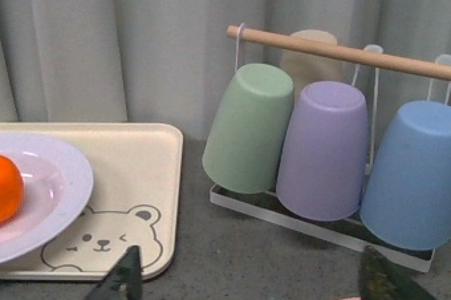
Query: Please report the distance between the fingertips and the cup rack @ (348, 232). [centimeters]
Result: 43.6 cm
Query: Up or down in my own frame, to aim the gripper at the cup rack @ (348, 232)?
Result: down
